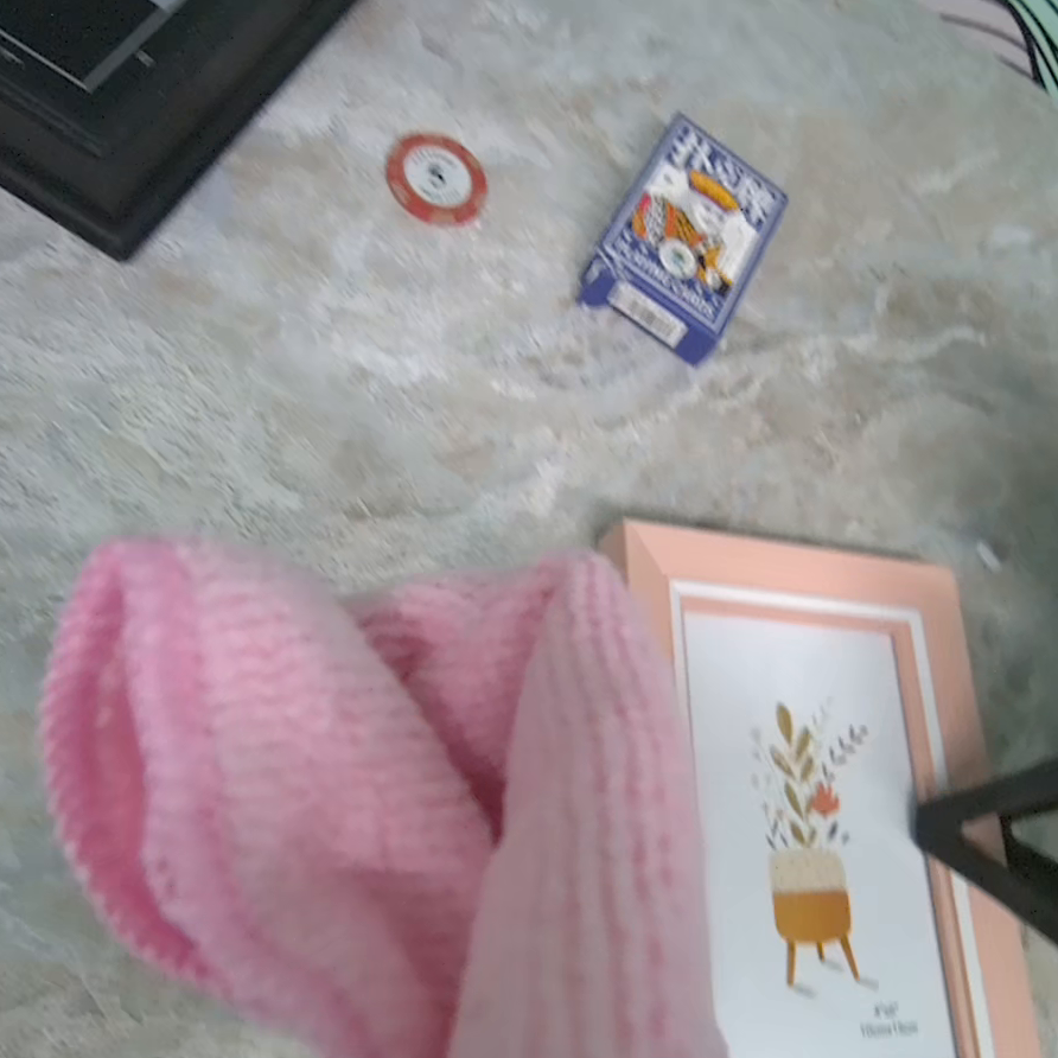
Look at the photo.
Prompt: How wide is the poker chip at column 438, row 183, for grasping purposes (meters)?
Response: 0.038 m

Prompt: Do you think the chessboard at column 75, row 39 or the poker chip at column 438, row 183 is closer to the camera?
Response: The chessboard, it seems.

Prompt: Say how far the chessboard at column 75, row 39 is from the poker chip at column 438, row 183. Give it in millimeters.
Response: Looks like 123 mm.

